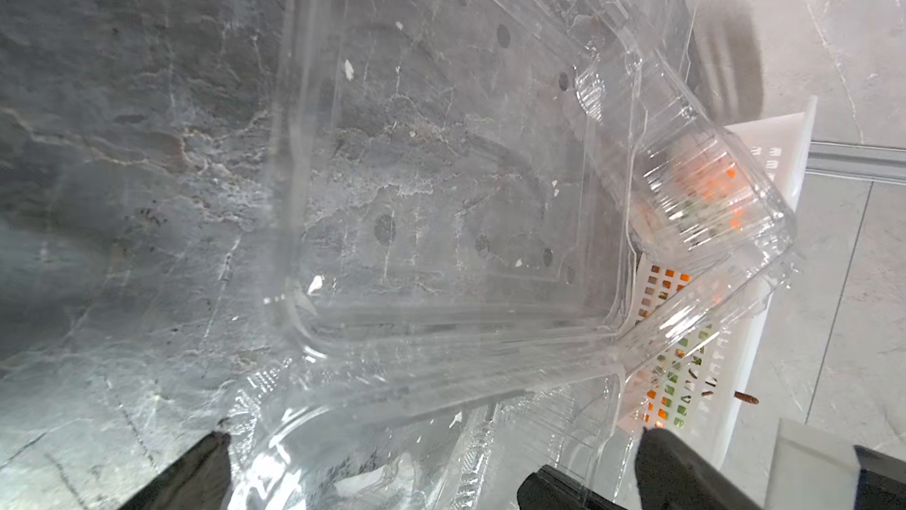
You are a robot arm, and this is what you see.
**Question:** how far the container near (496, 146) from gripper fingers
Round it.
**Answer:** ~14 cm

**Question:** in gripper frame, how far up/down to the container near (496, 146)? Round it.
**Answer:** up: 3 cm

